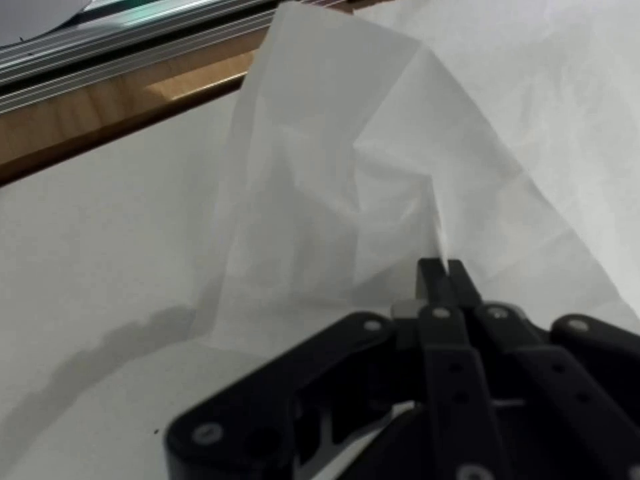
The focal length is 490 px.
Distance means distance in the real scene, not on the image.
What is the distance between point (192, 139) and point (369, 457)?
0.166m

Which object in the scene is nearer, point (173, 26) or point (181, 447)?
point (181, 447)

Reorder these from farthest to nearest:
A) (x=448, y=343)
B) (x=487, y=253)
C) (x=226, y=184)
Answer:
1. (x=226, y=184)
2. (x=487, y=253)
3. (x=448, y=343)

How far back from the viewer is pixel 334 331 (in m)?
0.119

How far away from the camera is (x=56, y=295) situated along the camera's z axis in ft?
0.621

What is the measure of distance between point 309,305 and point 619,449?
0.398ft

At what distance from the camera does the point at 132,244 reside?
7.73 inches

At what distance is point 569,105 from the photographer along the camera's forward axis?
0.221m

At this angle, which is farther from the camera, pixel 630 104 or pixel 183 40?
pixel 183 40

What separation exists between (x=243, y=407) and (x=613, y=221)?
0.588 feet

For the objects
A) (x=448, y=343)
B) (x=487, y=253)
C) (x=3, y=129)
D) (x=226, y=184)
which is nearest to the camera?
(x=448, y=343)

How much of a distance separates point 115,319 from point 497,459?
0.154 meters

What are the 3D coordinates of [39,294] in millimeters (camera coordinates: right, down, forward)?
(-104, 20, 190)

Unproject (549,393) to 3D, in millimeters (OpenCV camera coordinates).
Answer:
(42, 28, 88)

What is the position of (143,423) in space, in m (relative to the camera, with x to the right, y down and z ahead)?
(-0.061, 0.063, 0.173)

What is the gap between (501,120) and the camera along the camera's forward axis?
0.218m

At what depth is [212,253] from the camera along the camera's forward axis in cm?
19.3

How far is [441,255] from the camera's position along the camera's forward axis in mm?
163

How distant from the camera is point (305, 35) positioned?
17.9 centimetres

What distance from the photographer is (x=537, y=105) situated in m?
0.220

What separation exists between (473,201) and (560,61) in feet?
0.373

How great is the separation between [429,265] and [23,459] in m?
0.149

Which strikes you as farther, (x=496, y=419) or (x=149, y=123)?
(x=149, y=123)
